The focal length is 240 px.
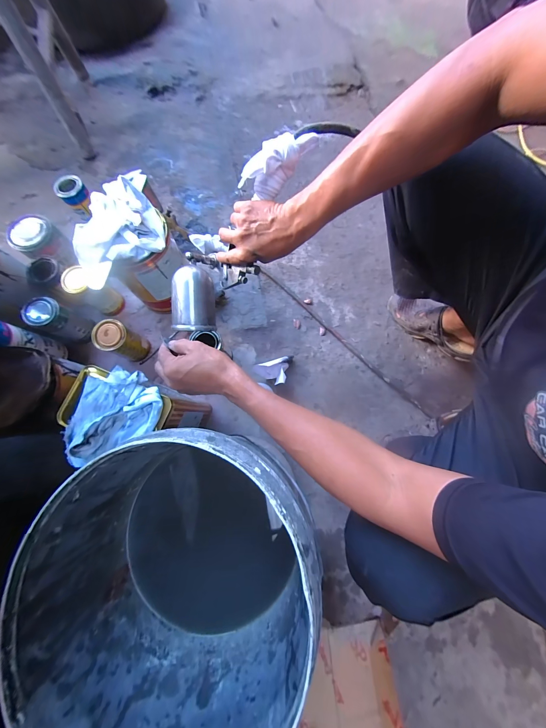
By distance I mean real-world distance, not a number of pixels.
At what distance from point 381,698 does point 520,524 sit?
1.275 feet

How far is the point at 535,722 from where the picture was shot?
0.496 metres

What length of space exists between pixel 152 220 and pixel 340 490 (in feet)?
1.932

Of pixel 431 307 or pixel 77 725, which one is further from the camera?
pixel 431 307

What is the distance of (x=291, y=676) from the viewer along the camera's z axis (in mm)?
233

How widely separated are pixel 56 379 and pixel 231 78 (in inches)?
47.24

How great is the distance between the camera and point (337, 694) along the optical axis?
33.0cm

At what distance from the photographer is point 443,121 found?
0.843ft

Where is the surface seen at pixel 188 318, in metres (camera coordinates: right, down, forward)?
(-0.143, -0.078, 0.417)

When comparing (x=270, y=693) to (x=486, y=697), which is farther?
(x=486, y=697)

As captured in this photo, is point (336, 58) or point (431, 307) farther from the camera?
point (336, 58)

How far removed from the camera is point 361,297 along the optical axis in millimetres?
721

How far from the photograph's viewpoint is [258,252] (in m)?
0.385

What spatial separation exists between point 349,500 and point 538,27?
0.448 meters

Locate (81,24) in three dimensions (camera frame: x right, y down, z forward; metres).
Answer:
(-0.682, -1.210, 0.872)

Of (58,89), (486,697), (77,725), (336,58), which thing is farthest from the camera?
(336,58)

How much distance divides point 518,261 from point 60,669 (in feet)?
2.486

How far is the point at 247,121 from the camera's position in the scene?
2.763 feet

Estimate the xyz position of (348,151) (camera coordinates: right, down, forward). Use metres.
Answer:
(0.095, -0.266, 0.307)

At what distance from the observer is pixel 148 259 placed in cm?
50.3

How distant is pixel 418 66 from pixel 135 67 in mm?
1104

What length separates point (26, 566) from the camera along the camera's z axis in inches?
10.16

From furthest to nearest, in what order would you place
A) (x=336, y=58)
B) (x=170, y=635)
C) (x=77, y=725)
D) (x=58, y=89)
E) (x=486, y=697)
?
(x=336, y=58) > (x=58, y=89) > (x=486, y=697) > (x=170, y=635) > (x=77, y=725)
